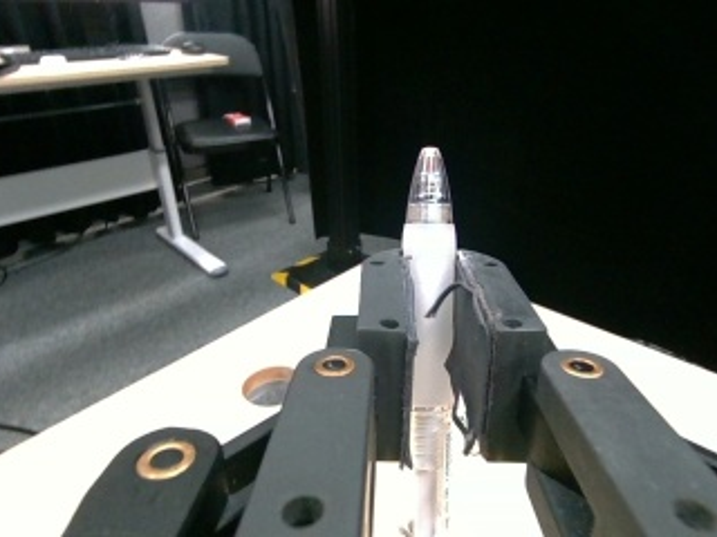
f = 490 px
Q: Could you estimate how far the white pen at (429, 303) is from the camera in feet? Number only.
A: 0.3
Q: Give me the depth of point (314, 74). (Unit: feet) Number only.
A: 4.3
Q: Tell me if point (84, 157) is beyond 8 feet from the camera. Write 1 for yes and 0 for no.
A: 0
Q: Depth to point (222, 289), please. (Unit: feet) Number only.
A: 5.6
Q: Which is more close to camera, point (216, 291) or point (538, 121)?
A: point (538, 121)
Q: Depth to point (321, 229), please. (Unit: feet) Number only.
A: 5.6
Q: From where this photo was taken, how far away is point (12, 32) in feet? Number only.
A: 6.0
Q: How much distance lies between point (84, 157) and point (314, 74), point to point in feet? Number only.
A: 3.7
